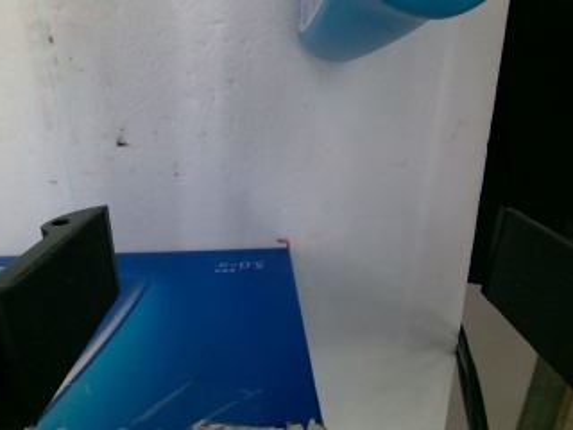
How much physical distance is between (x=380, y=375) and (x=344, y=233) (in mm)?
132

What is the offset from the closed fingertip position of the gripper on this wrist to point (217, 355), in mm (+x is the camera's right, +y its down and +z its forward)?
(-35, 57, 61)

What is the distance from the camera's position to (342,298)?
30.7cm

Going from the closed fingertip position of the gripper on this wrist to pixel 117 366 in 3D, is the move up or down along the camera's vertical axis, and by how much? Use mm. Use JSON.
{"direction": "down", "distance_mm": 60}

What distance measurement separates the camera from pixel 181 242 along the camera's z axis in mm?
283

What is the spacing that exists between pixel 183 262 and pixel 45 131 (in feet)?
0.422

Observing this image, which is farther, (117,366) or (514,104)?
(514,104)

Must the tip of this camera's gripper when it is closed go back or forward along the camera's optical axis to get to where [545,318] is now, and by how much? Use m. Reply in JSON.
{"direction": "back", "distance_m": 0.029}

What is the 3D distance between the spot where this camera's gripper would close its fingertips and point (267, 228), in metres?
0.173

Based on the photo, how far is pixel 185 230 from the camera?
0.919 ft

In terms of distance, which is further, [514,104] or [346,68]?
[514,104]

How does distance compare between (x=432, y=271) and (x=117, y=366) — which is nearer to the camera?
(x=117, y=366)

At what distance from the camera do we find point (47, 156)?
25.7cm

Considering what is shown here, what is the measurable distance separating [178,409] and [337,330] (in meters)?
0.191

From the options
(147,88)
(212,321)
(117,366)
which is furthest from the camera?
(147,88)

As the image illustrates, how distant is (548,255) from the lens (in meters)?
0.083

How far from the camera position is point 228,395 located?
151 millimetres

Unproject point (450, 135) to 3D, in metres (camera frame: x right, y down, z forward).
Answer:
(0.114, -0.056, 0.276)

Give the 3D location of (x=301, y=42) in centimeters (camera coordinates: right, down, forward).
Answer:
(0.9, -11.0, 24.6)

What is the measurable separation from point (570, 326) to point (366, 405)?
29.8cm

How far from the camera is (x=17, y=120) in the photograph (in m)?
0.248

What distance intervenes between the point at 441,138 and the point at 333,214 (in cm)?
9.1

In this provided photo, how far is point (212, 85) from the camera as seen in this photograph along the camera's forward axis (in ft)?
0.827

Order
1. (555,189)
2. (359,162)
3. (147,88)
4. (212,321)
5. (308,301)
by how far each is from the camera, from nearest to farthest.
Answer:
1. (212,321)
2. (147,88)
3. (359,162)
4. (308,301)
5. (555,189)

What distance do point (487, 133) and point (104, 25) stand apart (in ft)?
0.874

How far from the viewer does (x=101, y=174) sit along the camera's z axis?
0.263 metres

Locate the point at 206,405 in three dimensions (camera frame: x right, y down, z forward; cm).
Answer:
(-3.0, 7.3, 14.5)
